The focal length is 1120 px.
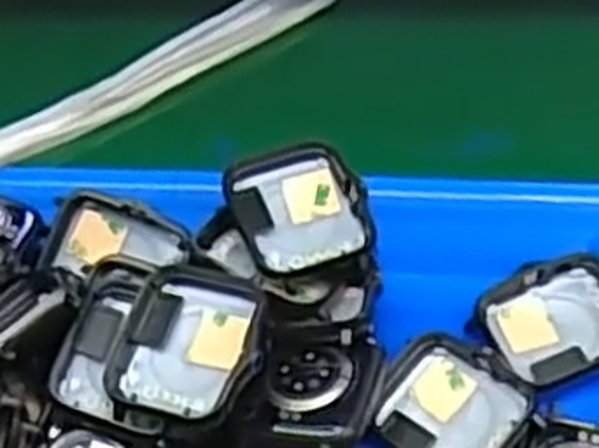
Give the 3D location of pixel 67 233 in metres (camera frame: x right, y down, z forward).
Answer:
(-0.072, 0.003, 0.350)

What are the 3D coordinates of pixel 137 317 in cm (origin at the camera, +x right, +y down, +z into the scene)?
(-4.5, 2.6, 30.7)

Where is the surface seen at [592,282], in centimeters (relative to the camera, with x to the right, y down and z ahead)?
(8.8, 1.8, 33.2)

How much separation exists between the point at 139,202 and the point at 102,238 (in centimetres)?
1.9

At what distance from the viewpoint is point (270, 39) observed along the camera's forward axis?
440mm

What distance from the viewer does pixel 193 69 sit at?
434 mm

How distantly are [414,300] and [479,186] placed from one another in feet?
0.129

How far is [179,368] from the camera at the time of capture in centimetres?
30.1

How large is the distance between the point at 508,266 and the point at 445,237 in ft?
0.069

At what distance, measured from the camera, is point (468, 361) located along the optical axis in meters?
0.318

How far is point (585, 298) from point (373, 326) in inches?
2.54

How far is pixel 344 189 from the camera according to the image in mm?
334

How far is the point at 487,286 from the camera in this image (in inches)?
13.03

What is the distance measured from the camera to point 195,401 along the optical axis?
0.957 feet

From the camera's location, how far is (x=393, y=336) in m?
0.326

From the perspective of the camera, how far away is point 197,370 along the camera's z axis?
300 millimetres

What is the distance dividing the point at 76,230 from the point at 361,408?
0.112 metres

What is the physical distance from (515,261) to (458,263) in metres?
0.017
